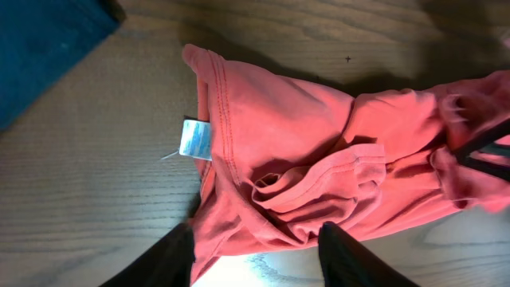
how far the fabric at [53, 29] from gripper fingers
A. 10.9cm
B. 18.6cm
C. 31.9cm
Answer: B
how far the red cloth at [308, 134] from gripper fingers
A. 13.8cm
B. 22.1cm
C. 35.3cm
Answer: A
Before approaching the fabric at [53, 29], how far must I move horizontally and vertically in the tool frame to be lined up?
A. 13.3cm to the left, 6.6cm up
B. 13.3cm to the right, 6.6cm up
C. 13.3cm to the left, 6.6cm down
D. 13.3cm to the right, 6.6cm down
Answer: A
